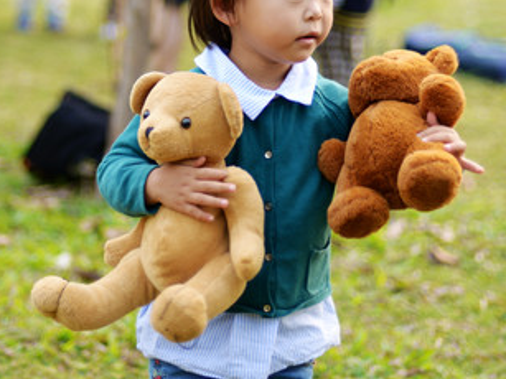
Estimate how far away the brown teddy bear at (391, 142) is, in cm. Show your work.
Edge pixels: (378, 55), (378, 231)
Actual size ~ 31.5 cm
Size in pixels = 231 - 55 = 176 px
Focal length ~ 1120 px
Depth = focal length * actual size / size in pixels = 1120 * 31.5 / 176 = 200.5 cm
